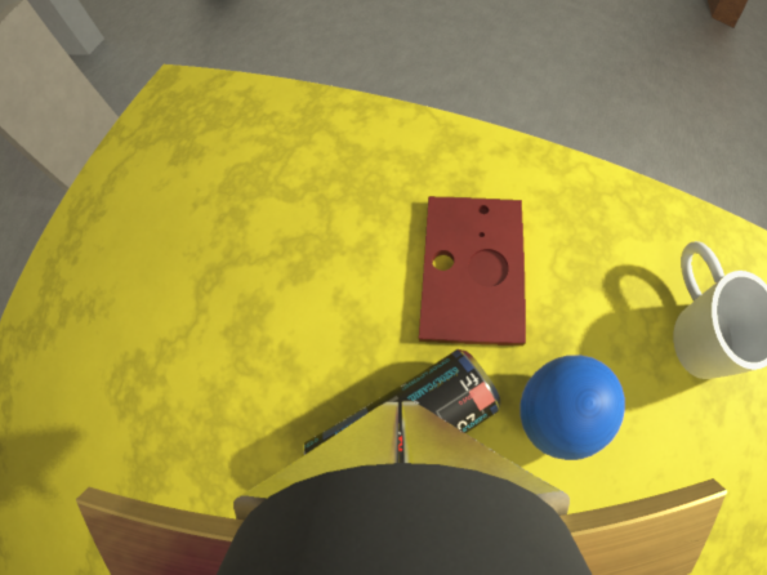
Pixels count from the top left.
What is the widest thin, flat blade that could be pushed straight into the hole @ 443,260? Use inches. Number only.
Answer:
0.7
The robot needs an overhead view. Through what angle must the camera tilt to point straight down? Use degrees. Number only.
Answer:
21
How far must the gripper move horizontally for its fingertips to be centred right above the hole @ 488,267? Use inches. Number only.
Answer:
5.2
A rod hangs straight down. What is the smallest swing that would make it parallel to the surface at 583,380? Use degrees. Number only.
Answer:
66
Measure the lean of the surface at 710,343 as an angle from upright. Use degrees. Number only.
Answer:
1
